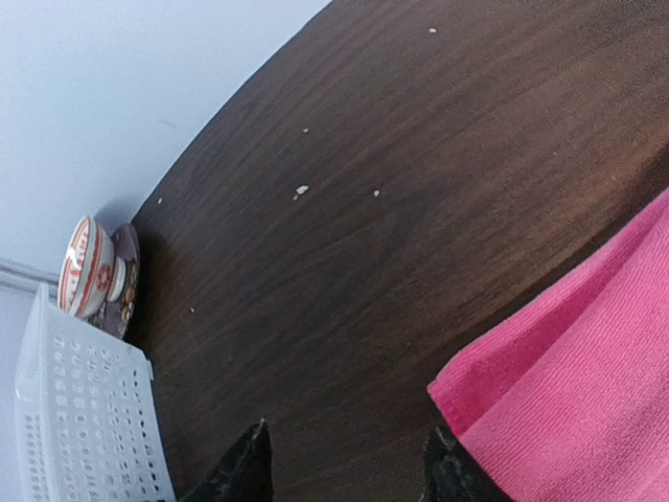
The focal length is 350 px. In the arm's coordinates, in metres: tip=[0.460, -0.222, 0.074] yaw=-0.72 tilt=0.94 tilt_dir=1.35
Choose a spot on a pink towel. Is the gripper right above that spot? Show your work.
Pink towel: pixel (556, 400)
Spot straight below the gripper: (422, 425)
Error right in the image ≈ 0.057 m
Error up in the image ≈ 0.009 m
Image right, in the arm's axes = (cos(yaw), sin(yaw)) = (cos(-0.72), sin(-0.72)) = (0.752, -0.659)
Image up, in the arm's axes = (-sin(yaw), cos(yaw)) = (0.659, 0.752)
Move = error right · image right + error up · image up = 0.057 · (0.752, -0.659) + 0.009 · (0.659, 0.752) = (0.049, -0.031) m
Target = tip + move = (0.460, -0.222) + (0.049, -0.031) = (0.509, -0.253) m
Distance to move = √(0.049² + (-0.031)²) = 0.058 m
Lined up (within 0.02 m)? 0.058 ≥ 0.02, so no
